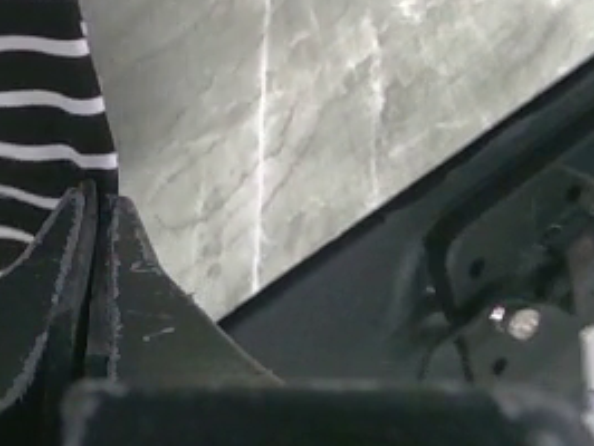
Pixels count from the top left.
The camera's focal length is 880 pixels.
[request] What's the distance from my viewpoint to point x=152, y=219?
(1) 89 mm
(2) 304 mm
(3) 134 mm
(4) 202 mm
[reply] 4
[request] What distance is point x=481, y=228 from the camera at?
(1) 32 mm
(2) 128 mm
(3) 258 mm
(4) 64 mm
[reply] 3
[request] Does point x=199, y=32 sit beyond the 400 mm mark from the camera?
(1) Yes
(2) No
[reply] 2
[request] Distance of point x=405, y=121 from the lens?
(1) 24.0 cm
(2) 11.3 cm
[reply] 1
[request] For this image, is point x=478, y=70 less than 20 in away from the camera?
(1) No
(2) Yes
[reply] 2
